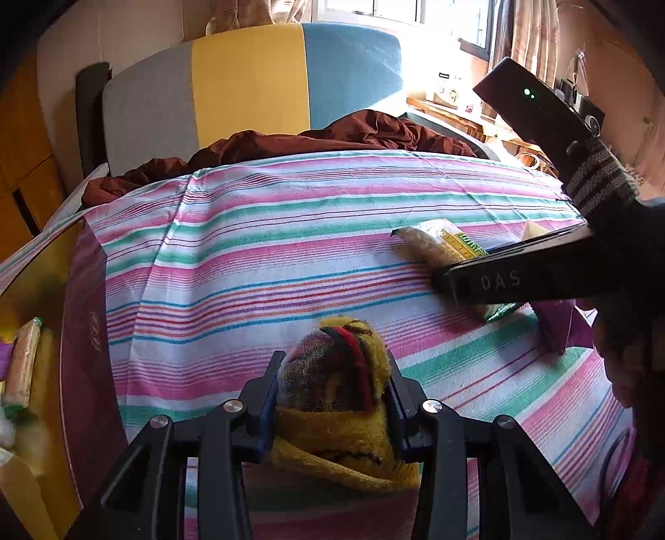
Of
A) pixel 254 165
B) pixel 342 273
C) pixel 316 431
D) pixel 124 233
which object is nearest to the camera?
pixel 316 431

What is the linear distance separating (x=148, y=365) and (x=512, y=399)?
222mm

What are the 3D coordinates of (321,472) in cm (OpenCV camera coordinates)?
(-0.3, 6.3, 7.1)

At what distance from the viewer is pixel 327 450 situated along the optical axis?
7.5 centimetres

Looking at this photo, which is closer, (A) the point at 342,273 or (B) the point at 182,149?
(A) the point at 342,273

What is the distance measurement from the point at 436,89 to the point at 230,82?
0.944m

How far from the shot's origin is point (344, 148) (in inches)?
14.34

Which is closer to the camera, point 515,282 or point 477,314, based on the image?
point 515,282

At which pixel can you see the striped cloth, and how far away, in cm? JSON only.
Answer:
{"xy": [270, 249], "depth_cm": 19.1}

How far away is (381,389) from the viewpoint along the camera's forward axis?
0.087 meters

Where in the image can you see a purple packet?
[557,324]

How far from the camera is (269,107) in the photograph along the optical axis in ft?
2.143

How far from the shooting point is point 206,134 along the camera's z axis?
648mm

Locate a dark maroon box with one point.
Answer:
[83, 315]

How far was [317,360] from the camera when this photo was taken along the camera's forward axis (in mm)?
86

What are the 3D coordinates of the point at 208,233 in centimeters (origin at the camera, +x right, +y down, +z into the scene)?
(-11.3, -5.3, 21.3)

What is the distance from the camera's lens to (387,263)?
0.187m

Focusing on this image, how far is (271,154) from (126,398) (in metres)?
0.352

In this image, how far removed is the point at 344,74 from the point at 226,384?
3.088 ft

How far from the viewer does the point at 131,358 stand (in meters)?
0.123
